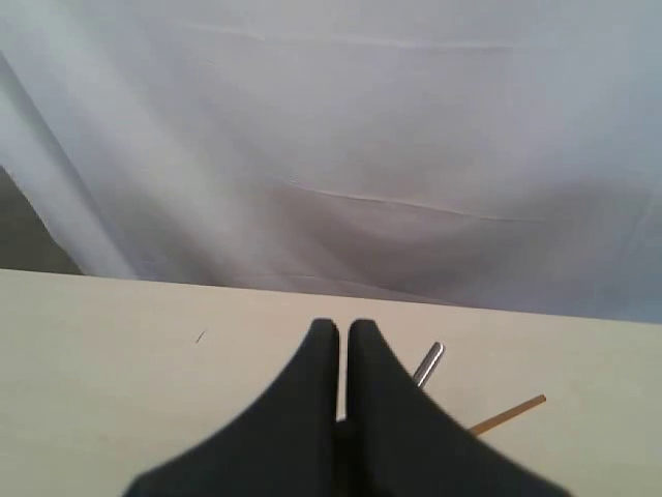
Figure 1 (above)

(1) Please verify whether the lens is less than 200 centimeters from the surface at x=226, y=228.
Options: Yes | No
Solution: Yes
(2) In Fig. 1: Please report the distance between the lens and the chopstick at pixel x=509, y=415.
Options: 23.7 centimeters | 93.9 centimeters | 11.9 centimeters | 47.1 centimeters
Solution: 47.1 centimeters
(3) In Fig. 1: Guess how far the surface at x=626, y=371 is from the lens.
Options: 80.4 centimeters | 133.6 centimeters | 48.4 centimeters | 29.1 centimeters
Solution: 48.4 centimeters
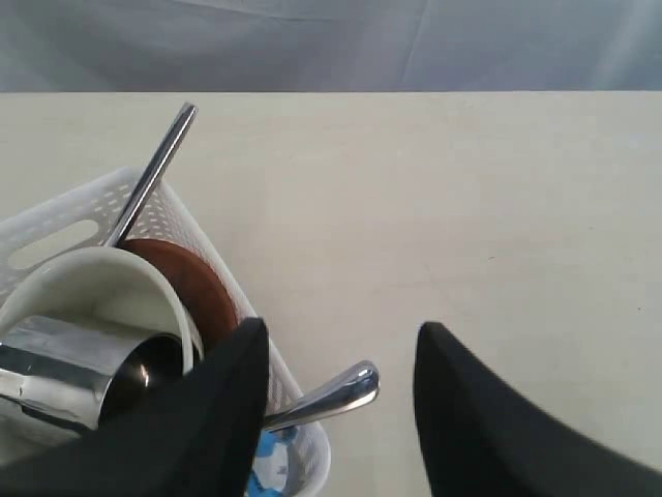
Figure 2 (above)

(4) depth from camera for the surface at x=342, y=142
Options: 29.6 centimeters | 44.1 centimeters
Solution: 44.1 centimeters
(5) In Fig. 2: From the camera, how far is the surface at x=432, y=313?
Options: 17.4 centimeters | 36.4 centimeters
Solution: 36.4 centimeters
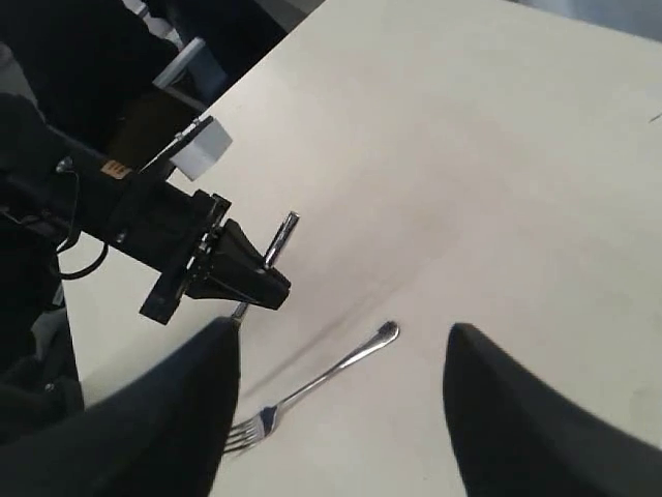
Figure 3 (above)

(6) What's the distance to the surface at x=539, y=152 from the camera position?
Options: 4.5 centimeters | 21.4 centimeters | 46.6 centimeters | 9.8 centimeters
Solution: 46.6 centimeters
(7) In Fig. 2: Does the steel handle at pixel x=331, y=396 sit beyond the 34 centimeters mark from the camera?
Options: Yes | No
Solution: No
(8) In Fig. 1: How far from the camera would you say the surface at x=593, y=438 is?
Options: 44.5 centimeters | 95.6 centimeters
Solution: 44.5 centimeters
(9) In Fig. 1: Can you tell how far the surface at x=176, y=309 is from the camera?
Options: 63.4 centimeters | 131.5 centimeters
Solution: 63.4 centimeters
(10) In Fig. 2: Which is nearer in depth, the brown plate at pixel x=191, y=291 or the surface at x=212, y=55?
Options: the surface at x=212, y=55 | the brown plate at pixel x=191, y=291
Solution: the brown plate at pixel x=191, y=291
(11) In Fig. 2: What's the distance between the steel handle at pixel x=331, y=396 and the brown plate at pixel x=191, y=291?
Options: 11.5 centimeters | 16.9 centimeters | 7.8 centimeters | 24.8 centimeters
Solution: 11.5 centimeters
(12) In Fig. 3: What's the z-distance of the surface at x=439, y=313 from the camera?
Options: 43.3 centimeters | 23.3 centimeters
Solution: 43.3 centimeters
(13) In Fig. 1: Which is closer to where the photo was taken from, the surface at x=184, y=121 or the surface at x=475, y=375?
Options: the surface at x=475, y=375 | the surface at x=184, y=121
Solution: the surface at x=475, y=375
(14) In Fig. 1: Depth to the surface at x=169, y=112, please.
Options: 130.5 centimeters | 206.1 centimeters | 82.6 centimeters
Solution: 82.6 centimeters
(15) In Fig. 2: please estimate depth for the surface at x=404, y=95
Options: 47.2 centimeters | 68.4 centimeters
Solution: 47.2 centimeters
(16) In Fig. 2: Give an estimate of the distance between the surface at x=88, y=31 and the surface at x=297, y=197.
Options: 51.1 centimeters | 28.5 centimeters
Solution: 51.1 centimeters
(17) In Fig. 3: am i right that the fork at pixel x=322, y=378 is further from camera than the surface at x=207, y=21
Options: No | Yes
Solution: No
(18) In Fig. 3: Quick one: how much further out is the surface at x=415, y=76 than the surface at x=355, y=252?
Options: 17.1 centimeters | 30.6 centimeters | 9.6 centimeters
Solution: 9.6 centimeters
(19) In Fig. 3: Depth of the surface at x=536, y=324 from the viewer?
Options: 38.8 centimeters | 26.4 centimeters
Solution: 38.8 centimeters
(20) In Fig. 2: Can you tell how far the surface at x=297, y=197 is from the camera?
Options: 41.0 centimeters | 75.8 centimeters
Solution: 41.0 centimeters
